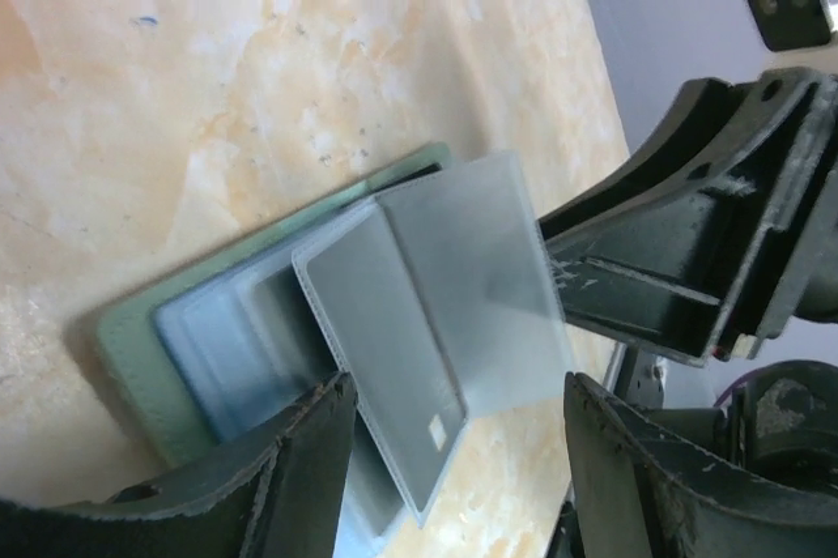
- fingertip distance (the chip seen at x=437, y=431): 0.042 m
